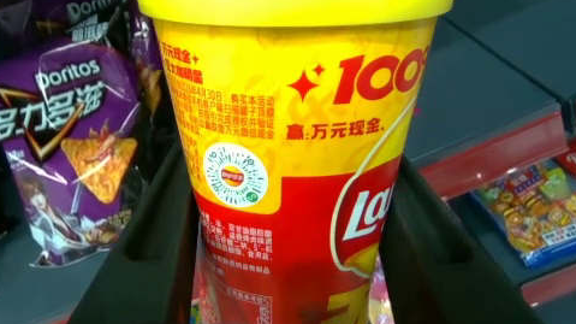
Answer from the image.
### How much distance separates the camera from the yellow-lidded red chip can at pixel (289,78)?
Depth: 65 millimeters.

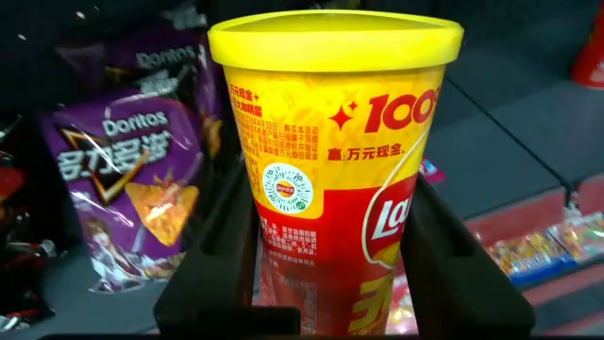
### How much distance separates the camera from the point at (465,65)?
Depth: 489 millimeters.

